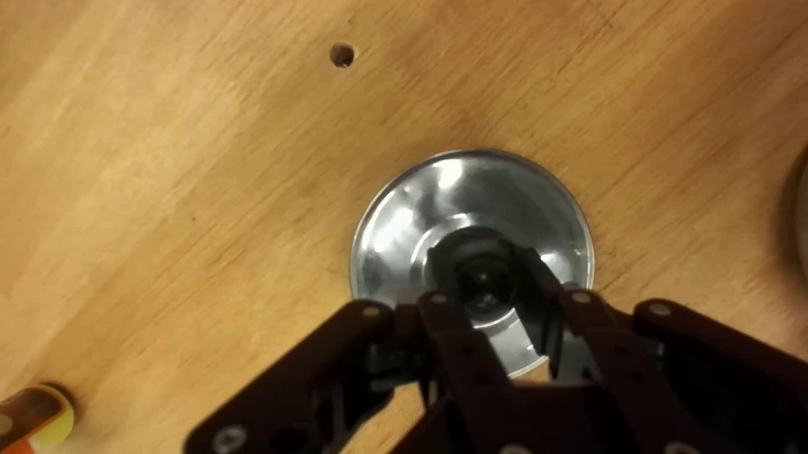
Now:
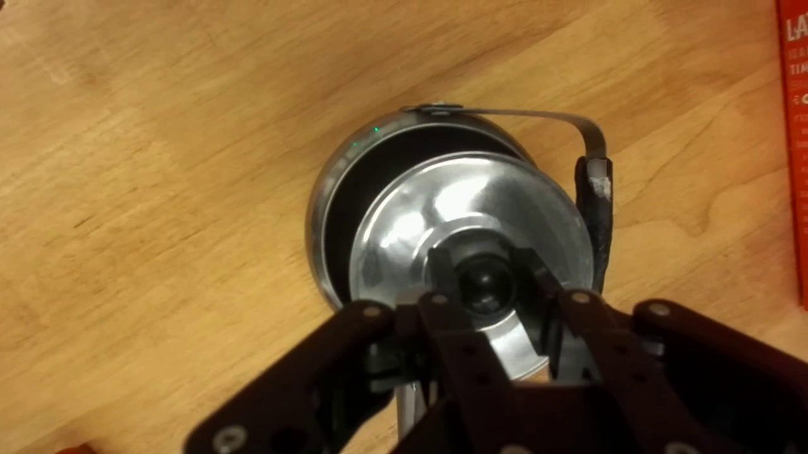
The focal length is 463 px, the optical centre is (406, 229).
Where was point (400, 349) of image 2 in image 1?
on the gripper
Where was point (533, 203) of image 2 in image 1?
moved
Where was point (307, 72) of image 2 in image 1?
[739, 28]
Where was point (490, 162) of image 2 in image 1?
moved
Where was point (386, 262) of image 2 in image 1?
moved
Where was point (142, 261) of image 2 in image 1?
hidden
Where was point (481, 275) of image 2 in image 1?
moved
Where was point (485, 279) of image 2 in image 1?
moved
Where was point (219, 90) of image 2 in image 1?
[623, 86]
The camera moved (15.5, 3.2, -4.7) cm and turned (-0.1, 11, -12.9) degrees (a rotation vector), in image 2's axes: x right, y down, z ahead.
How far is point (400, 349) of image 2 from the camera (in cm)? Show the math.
Same point in image 1: it moves with the camera, so can't triangulate
Depth ≈ 11.7 cm
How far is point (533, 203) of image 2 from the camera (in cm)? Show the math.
Same point in image 1: it moved, so can't triangulate
Depth ≈ 17.6 cm
